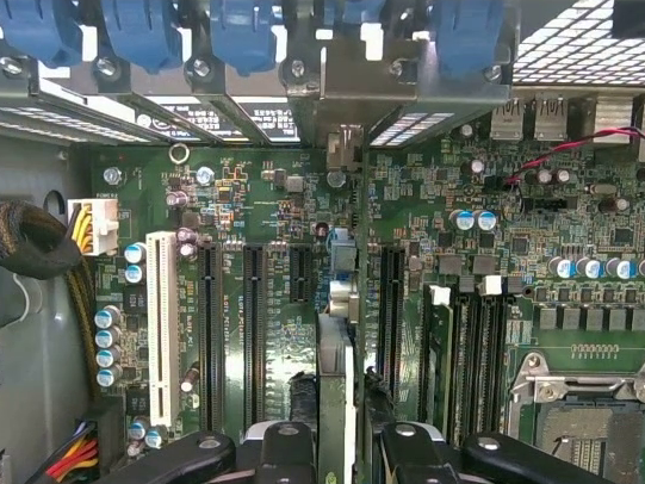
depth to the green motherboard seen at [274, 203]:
210 mm
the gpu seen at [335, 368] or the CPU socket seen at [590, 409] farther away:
The CPU socket
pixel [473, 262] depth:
211 mm
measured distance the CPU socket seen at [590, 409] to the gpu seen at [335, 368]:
152 mm
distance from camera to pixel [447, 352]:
202 mm
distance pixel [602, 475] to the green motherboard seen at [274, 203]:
200 mm
